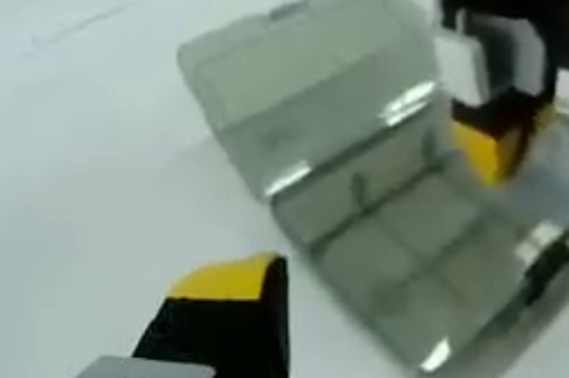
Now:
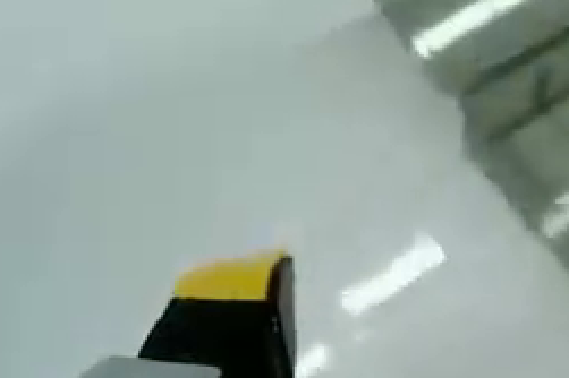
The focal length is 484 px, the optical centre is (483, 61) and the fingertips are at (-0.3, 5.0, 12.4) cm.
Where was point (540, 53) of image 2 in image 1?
[349, 156]
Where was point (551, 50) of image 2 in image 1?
[361, 153]
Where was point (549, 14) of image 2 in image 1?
[365, 119]
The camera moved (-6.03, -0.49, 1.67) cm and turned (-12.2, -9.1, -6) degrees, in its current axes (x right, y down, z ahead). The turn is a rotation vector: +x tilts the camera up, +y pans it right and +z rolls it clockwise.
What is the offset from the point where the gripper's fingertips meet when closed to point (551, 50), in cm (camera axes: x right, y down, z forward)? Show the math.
Match in image 1: (361, 153)
Lens distortion: small
With the camera's turn undone = (361, 153) rotated by (12.2, 9.1, 6) degrees = (438, 39)
Parallax in x = 438 - 551 = -113 px
Pixels from centre = 438 - 483 = -45 px
Depth = (focal length * move right - pixels from centre * move ahead) / parallax = (484 * (-6.03) - (-45) * 1.67) / (-113) = (-2918.52 - (-75.15)) / (-113) = -2843.37 / (-113) = 25.2 cm
Right of the camera = (x - centre x) * depth / focal length = (551 - 483) * 25.2 / 484 = 3.5 cm
Down from the camera = (y - centre y) * depth / focal length = (50 - 61) * 25.2 / 484 = -0.6 cm
From the fingertips = (right, down, depth) - fingertips = (3.5, -0.6, 25.2) - (-0.3, 5.0, 12.4) = (3.8, -5.6, 12.8) cm
Would the fingertips close on that exact spot? no
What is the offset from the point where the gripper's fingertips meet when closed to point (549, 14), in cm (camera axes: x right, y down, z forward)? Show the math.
Match in image 1: (365, 119)
Lens distortion: small
With the camera's turn undone = (365, 119) rotated by (12.2, 9.1, 6) degrees = (444, 7)
Parallax in x = 444 - 549 = -105 px
Pixels from centre = 444 - 483 = -39 px
Depth = (focal length * move right - pixels from centre * move ahead) / parallax = (484 * (-6.03) - (-39) * 1.67) / (-105) = (-2918.52 - (-65.13)) / (-105) = -2853.39 / (-105) = 27.2 cm
Right of the camera = (x - centre x) * depth / focal length = (549 - 483) * 27.2 / 484 = 3.7 cm
Down from the camera = (y - centre y) * depth / focal length = (14 - 61) * 27.2 / 484 = -2.6 cm
From the fingertips = (right, down, depth) - fingertips = (3.7, -2.6, 27.2) - (-0.3, 5.0, 12.4) = (4.0, -7.6, 14.8) cm
Would the fingertips close on that exact spot? no
